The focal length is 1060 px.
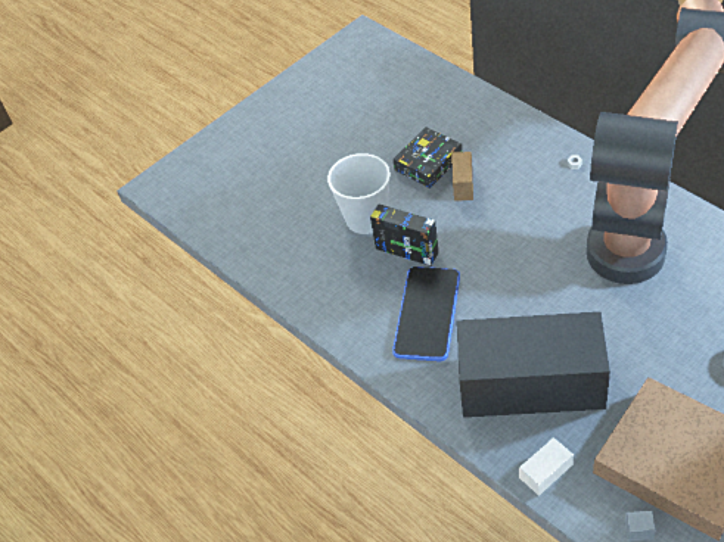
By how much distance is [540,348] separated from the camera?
131.4 centimetres

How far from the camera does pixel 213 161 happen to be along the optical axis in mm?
1726

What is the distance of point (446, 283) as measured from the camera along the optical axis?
1.50 meters

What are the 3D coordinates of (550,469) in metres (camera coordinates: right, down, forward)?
(0.229, 0.241, 1.276)

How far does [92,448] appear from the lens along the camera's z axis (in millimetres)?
2519

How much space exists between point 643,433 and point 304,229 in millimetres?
603

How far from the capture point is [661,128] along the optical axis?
1.23m

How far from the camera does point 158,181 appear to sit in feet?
5.62

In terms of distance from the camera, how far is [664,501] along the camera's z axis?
1233 millimetres

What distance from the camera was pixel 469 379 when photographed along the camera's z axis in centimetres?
129.9

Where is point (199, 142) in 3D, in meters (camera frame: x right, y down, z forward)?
(-0.264, -0.211, 1.758)

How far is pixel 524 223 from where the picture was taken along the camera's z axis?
1563mm

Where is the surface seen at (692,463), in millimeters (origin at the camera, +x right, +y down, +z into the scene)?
(396, 231, 1248)

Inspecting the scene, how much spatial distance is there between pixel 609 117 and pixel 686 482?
445 mm

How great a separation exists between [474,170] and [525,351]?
419 millimetres
